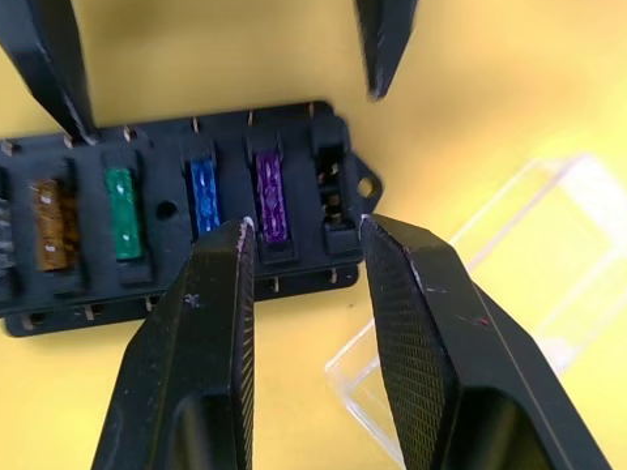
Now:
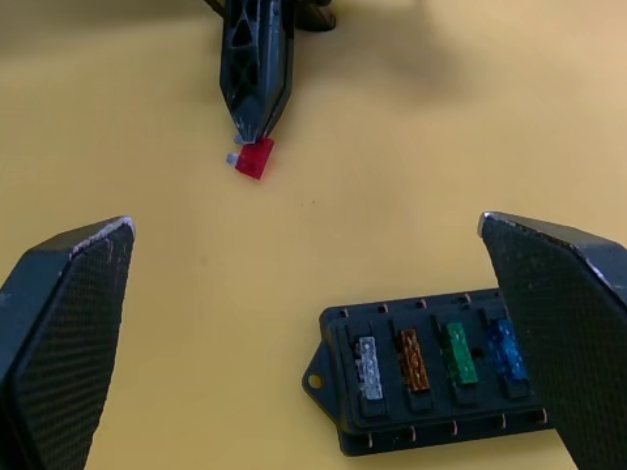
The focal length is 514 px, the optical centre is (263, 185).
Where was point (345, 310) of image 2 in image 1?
[6, 144]
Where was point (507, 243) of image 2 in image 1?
on the gripper
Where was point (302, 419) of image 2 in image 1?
out of view
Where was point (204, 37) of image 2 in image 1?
out of view
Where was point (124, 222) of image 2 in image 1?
on the gripper
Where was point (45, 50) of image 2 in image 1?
out of view
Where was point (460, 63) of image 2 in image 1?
out of view
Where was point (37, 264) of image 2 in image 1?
on the gripper
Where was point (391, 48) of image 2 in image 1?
out of view
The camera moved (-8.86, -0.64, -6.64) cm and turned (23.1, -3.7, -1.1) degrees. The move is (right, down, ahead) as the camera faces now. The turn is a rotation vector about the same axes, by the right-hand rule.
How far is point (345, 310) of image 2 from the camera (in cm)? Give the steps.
Same point in image 1: (6, 144)
Lens distortion: small
With the camera's turn undone = (6, 144) rotated by (-23.1, 3.7, 1.1) degrees = (34, 351)
Shift in x = 34 - 345 = -311 px
Pixels from centre = 34 - 263 = -229 px
Depth = (focal length · move right - pixels from centre · move ahead) / shift = (514 · (-8.86) - (-229) · (-6.64)) / (-311) = (-4554.04 - 1520.56) / (-311) = -6074.6 / (-311) = 19.5 cm
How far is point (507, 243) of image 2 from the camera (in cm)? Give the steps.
Same point in image 1: it moves with the camera, so can't triangulate
Depth ≈ 9.5 cm
